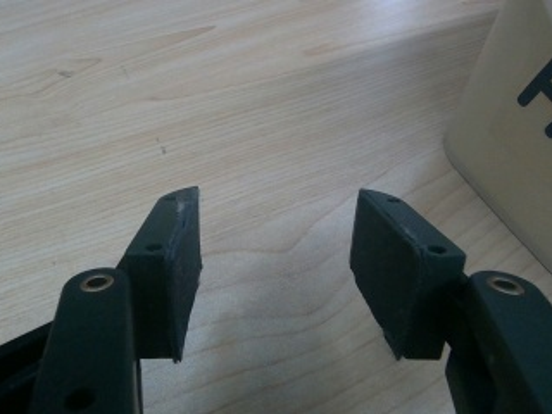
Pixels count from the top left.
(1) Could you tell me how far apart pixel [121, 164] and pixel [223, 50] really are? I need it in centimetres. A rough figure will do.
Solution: roughly 10 centimeters
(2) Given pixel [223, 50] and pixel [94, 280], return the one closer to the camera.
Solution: pixel [94, 280]
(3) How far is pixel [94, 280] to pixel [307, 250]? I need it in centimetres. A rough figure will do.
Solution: roughly 9 centimeters
